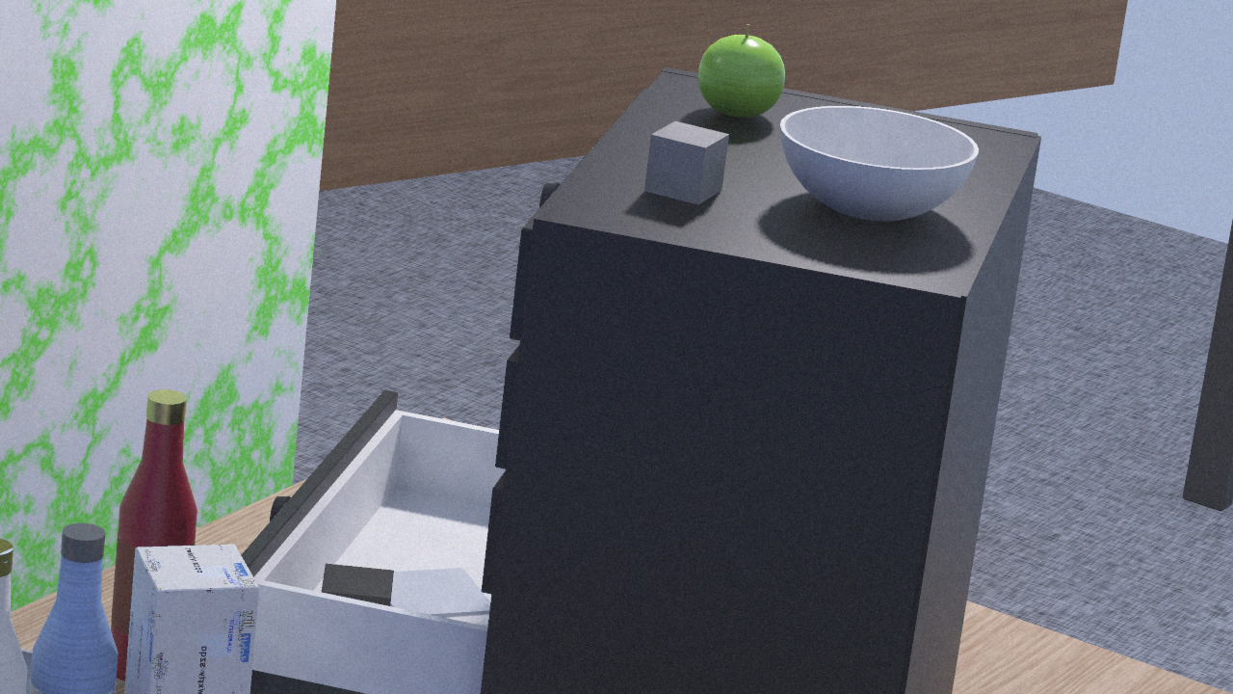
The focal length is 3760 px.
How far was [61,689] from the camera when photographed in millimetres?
2641

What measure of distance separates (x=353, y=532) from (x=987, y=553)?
2823 mm

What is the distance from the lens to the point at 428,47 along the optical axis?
694.9 cm

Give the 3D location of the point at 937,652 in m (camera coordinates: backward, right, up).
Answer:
(-2.821, 0.241, -0.229)

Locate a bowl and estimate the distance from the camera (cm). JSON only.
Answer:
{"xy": [876, 160], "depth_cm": 270.6}

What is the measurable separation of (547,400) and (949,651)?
49.7 cm

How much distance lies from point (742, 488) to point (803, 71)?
505.5 cm

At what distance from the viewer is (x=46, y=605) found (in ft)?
10.003

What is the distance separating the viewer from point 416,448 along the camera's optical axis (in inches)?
120.34

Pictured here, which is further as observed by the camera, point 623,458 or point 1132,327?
point 1132,327

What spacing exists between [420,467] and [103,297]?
41.2cm

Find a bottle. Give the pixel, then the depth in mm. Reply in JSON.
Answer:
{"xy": [76, 623], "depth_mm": 2634}

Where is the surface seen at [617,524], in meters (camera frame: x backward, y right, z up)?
(-2.612, 0.001, -0.123)

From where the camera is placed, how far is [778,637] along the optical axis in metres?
2.611

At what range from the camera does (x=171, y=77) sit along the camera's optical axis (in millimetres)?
3310

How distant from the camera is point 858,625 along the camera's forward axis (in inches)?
102.13

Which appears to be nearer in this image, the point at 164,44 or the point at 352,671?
the point at 352,671

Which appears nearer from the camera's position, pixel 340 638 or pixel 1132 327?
pixel 340 638

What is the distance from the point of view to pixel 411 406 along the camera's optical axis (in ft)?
19.566
